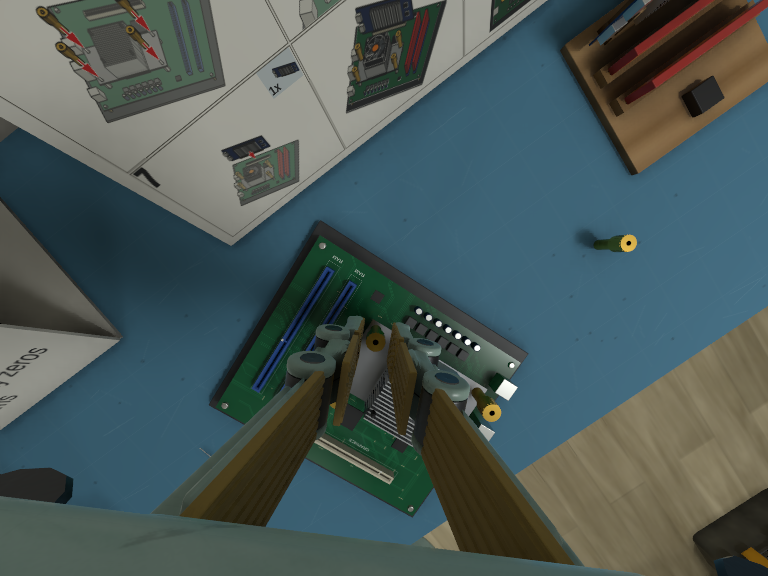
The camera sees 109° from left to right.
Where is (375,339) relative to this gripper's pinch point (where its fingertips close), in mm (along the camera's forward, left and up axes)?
(32, 1, 1)

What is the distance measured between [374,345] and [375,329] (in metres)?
0.014

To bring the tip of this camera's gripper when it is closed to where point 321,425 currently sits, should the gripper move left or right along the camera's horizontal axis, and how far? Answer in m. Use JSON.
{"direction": "left", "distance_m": 0.021}

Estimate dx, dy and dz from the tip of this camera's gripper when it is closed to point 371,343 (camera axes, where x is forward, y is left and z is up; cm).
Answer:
(1.7, 0.4, 0.1)

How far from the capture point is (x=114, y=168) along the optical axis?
17.2 cm

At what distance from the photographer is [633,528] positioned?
1.243 m

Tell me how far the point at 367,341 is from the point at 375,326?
0.030 m

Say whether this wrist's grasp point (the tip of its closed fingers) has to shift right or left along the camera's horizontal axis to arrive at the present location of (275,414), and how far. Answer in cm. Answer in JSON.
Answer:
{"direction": "left", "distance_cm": 2.6}

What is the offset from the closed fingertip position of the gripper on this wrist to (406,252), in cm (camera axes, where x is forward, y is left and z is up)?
(8.1, -2.9, 8.0)

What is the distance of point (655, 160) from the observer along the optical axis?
26.5cm

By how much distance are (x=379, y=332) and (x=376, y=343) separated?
1.0 cm

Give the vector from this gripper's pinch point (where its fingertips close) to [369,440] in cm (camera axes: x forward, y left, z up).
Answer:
(7.9, 0.9, -10.9)

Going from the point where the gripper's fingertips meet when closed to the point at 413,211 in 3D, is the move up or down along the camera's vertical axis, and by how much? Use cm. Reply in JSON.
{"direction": "up", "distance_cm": 12.0}

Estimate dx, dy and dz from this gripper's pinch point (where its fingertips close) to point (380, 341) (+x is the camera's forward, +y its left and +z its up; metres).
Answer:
(0.017, -0.003, 0.002)

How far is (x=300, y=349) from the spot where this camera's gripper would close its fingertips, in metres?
0.101

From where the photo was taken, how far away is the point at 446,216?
273 mm

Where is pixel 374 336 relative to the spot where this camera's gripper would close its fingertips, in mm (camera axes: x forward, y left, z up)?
(16, 1, 6)

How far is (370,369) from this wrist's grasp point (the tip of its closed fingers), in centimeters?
6.3

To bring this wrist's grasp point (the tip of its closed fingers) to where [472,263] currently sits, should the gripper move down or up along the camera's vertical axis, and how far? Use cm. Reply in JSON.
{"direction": "up", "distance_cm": 6.9}

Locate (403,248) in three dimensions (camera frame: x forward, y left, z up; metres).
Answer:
(0.275, -0.020, 0.040)
